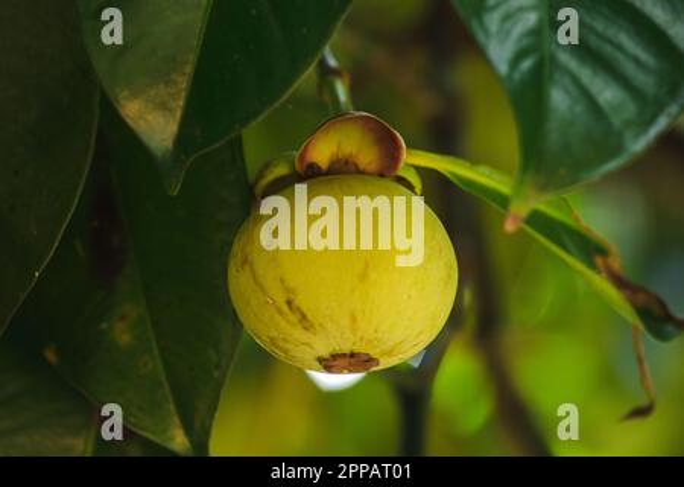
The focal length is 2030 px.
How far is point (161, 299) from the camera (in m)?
0.527
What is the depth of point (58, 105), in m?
0.504
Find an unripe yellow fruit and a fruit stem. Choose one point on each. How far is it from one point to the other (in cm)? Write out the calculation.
Unripe yellow fruit: at (344, 291), depth ~ 47.3 cm
Fruit stem: at (333, 82), depth ~ 53.3 cm
Difference in the image plane ~ 5.3 cm
Depth difference = 53.3 - 47.3 = 6.0 cm
Straight-line distance = sqrt(difference in the image plane**2 + depth difference**2) = sqrt(5.3**2 + 6.0**2) = 8.0 cm
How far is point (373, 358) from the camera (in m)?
0.490
